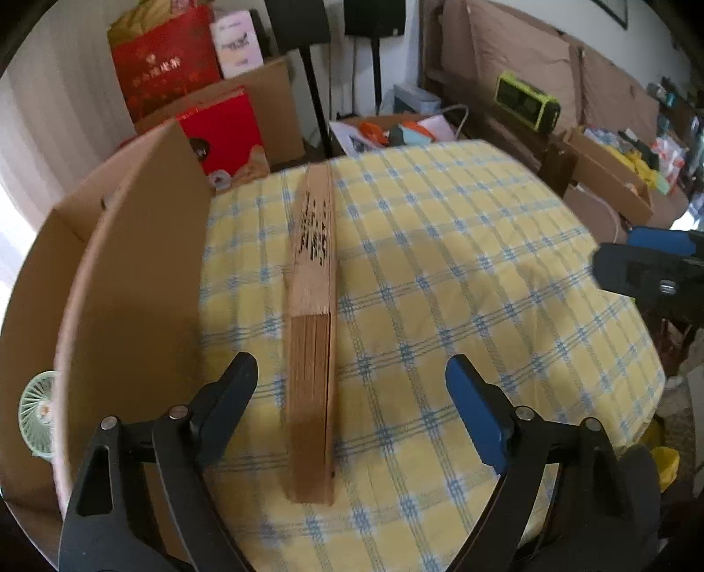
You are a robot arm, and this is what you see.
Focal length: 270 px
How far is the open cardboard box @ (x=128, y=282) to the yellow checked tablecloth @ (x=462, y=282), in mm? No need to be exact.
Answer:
225
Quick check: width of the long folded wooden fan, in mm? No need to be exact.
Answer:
34
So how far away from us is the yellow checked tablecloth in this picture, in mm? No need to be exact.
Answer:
194
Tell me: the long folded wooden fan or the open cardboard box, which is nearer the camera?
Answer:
open cardboard box
